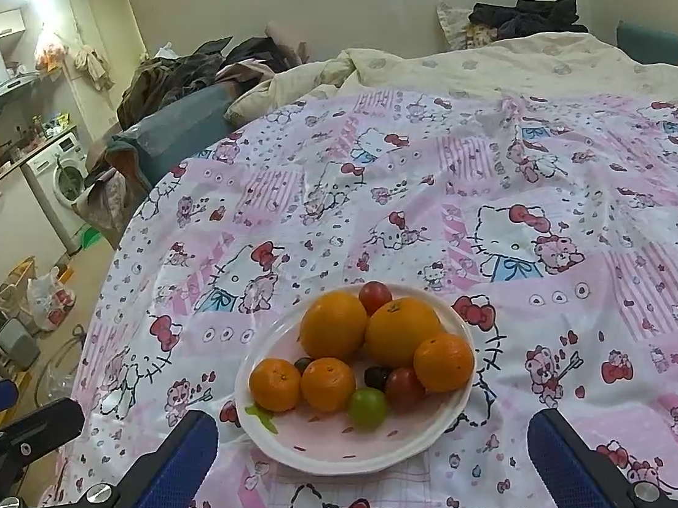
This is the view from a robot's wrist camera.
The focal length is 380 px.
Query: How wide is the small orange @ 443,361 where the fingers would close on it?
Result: I'd say 0.042 meters.
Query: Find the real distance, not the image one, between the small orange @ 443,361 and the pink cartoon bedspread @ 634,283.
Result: It comes to 0.207 meters.
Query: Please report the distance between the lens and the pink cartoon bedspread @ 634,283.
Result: About 0.292 meters.
